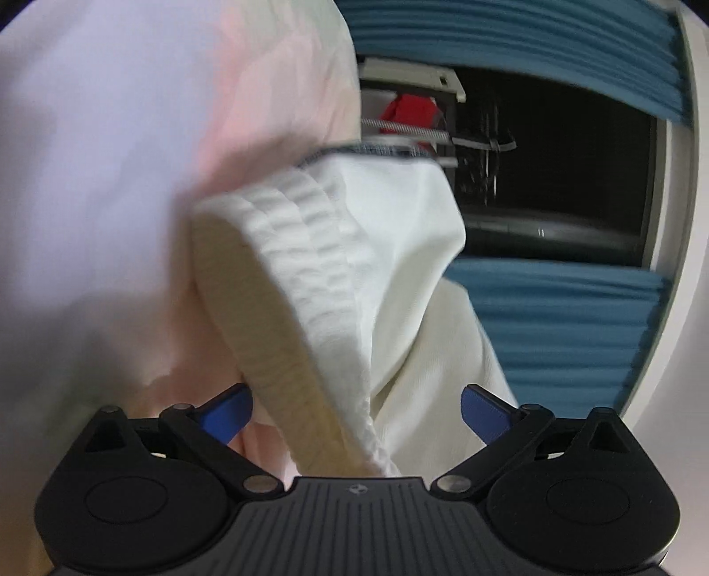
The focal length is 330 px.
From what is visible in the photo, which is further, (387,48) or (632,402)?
(632,402)

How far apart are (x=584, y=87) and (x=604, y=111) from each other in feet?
1.03

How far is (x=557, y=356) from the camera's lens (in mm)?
1838

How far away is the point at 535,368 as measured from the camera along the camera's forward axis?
1.90m

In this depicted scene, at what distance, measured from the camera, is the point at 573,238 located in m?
1.71

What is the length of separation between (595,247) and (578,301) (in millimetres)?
422

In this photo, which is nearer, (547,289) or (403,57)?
(403,57)

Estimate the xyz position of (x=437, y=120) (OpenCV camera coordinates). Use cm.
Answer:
(32.9, -79.6, 120.6)

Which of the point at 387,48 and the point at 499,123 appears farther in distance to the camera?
the point at 499,123

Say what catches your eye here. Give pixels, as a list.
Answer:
- ribbed elastic band [319, 284]

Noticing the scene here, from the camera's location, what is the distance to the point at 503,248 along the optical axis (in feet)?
6.02

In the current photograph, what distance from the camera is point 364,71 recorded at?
3.158 ft

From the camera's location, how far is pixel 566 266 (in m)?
1.53

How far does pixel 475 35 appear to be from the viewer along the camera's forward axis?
1093 millimetres

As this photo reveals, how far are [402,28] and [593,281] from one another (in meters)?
1.68

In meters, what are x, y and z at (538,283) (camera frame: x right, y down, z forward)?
(0.976, -0.139, 1.610)

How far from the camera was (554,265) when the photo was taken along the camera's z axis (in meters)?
1.53

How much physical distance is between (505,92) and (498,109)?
0.11 meters
